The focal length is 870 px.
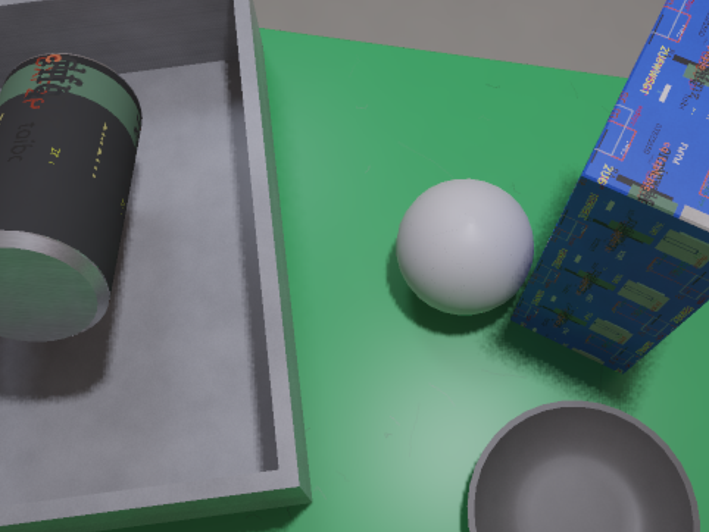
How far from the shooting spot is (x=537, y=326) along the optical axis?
438mm

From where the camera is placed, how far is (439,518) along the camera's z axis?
418mm

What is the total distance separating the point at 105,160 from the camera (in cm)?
37.0

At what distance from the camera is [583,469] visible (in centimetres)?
42.0

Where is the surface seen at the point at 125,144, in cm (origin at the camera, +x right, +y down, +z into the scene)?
(-10.3, -5.5, 39.2)

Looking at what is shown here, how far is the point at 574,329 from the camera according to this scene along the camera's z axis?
0.42 meters

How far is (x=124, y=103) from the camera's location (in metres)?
0.40

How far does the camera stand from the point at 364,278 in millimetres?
460

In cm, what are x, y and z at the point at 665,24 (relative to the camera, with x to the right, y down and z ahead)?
(11.0, -8.5, 30.9)

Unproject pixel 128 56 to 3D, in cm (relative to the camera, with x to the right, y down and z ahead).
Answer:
(-12.7, -11.8, 48.9)

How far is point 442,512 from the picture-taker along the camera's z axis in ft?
1.37

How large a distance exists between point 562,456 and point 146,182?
261 mm

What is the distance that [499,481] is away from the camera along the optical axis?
41.4 centimetres
